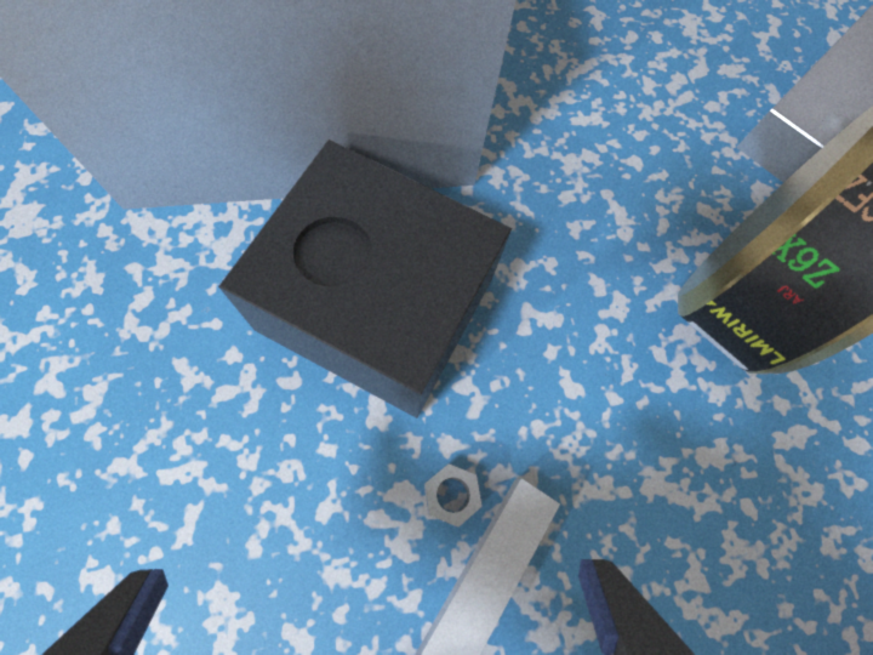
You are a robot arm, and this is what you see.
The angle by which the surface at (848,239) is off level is 42 deg.
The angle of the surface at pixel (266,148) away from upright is 0 deg.
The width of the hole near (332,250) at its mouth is 0.023 m.
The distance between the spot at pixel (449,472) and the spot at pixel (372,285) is 0.062 m.
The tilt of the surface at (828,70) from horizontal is 0 deg.
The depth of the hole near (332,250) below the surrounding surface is 0.003 m.
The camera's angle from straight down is 20 deg.
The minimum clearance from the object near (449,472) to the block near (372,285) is 0.018 m.
